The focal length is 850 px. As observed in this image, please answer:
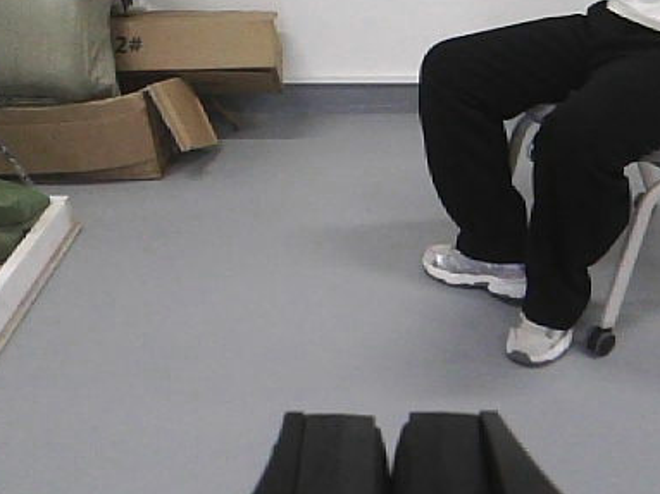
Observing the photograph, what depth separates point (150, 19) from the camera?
2606mm

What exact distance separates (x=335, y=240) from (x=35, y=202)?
0.70m

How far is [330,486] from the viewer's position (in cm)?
10.4

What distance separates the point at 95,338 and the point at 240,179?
0.81 m

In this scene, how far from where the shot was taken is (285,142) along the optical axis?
2715 mm

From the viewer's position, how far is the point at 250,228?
2.19 metres

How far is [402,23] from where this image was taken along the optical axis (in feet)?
9.02

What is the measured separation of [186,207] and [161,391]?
0.80 m

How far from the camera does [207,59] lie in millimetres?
2545

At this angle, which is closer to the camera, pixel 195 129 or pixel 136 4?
pixel 195 129

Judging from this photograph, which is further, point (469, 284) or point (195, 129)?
point (195, 129)

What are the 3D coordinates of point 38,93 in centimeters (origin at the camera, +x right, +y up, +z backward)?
(-75.9, 40.2, -231.1)

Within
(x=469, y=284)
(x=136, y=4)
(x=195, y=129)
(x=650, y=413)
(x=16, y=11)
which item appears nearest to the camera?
(x=650, y=413)

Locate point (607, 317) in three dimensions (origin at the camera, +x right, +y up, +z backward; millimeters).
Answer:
(535, -137, -1621)

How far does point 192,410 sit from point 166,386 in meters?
0.10

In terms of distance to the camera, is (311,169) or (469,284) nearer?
(469,284)

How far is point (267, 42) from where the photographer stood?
2.55 metres

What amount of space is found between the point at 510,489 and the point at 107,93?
2383 millimetres

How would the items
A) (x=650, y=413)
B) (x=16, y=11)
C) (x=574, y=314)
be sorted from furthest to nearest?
1. (x=16, y=11)
2. (x=574, y=314)
3. (x=650, y=413)

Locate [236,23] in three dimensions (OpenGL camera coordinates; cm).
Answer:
(-27.4, 66.4, -256.4)

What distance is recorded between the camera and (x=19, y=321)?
1838 millimetres

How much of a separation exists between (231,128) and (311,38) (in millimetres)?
391

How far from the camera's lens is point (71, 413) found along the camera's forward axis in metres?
1.56
